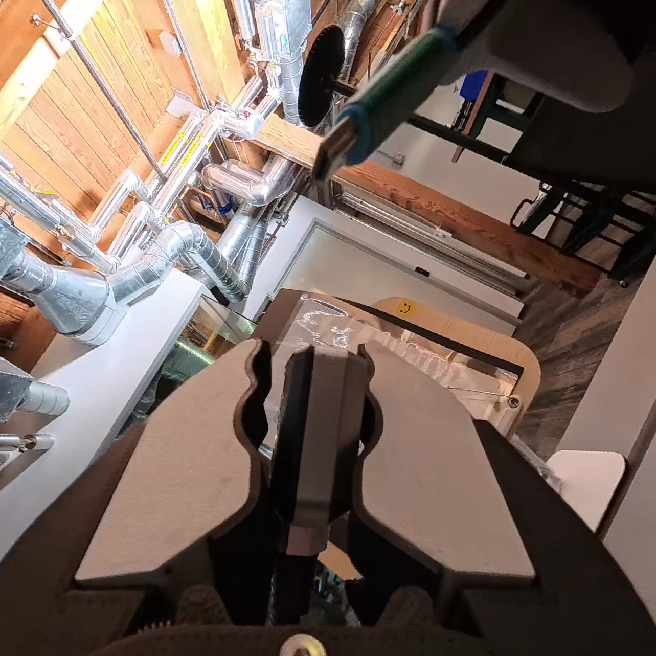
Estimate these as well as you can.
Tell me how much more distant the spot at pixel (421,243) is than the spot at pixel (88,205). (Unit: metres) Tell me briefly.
The spot at pixel (421,243) is farther by 1.972 m.
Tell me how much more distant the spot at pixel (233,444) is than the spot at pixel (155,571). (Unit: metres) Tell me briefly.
The spot at pixel (233,444) is farther by 0.025 m.
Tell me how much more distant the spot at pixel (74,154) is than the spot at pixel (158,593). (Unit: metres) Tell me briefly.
The spot at pixel (74,154) is farther by 2.793 m.
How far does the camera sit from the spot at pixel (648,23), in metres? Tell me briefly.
It's 0.142 m away.
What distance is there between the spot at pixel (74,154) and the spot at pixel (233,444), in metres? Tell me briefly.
About 3.432 m, straight-line.
